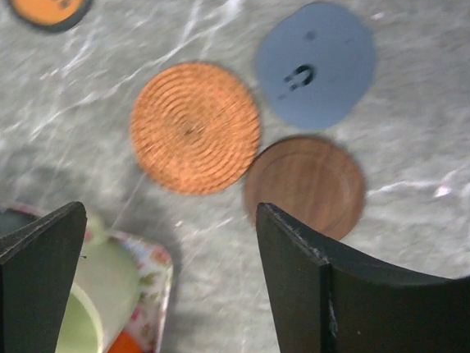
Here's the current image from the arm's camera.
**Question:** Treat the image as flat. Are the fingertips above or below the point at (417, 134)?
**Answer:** The fingertips appear below the point at (417, 134) in the image.

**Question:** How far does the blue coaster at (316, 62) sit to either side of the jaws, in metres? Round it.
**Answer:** About 0.10 metres right, I think.

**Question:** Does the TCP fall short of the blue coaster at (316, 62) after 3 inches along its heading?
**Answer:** Yes

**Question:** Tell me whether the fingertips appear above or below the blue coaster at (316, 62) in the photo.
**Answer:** The fingertips appear below the blue coaster at (316, 62) in the photo.

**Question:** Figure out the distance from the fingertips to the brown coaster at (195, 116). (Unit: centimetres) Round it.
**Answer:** It's 15 centimetres.

